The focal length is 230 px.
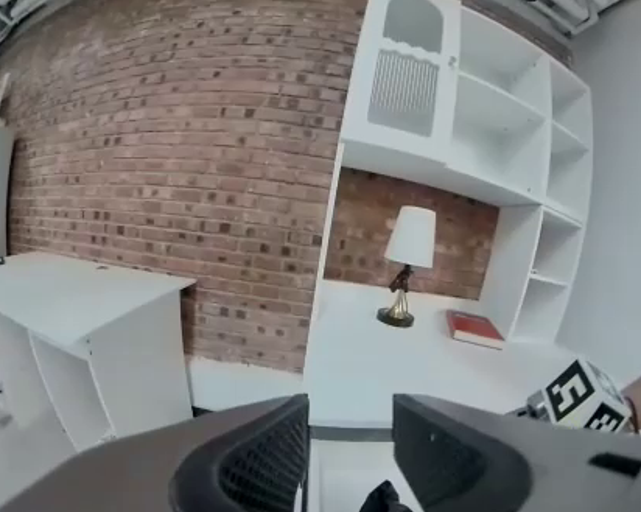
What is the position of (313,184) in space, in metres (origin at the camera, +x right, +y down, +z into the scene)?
(-0.030, -0.282, 0.918)

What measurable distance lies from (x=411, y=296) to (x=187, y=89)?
1311 mm

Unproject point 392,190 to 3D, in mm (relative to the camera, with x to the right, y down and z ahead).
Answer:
(286, -269, 909)

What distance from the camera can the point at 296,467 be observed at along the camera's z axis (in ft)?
0.251

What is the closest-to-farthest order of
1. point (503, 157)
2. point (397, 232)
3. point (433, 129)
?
1. point (433, 129)
2. point (397, 232)
3. point (503, 157)

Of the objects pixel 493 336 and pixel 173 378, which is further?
pixel 173 378

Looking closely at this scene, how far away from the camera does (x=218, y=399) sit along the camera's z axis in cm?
101.2

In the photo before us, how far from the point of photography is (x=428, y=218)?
0.667m

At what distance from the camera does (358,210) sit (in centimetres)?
92.3

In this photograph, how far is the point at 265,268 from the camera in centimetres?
96.3

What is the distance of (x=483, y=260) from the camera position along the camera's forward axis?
0.934 metres

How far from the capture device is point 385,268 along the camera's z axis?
37.44 inches

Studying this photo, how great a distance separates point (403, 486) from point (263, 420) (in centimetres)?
51.4

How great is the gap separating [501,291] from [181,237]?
1.331 m

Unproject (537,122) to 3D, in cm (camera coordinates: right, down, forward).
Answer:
(76.7, -52.2, 59.5)

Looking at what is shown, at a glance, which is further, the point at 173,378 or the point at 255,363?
the point at 255,363

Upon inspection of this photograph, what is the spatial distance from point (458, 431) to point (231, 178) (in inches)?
40.39

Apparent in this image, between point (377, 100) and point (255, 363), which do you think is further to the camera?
point (255, 363)

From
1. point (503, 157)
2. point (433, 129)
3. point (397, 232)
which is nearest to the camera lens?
point (433, 129)

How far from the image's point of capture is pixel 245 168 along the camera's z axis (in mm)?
916

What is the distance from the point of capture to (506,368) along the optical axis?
0.478 meters

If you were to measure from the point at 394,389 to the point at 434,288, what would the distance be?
68.8cm

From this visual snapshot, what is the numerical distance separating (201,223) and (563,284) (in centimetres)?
149.3
